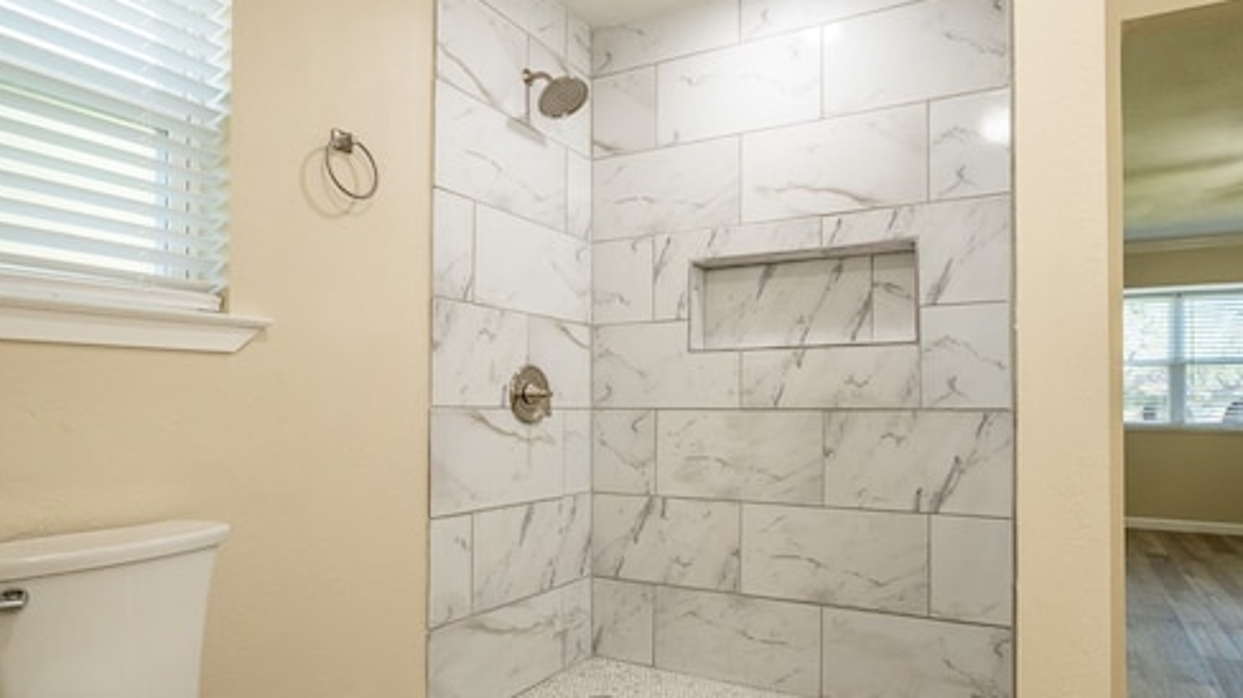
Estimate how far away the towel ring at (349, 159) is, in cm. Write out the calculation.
Edge pixels: (350, 131), (350, 201)
Real size ≈ 17.8 cm
Size in the image = 201 - 131 = 70 px
Focal length ≈ 760 px
Depth = focal length · real size / size in the image = 760 · 17.8 / 70 = 193.3 cm
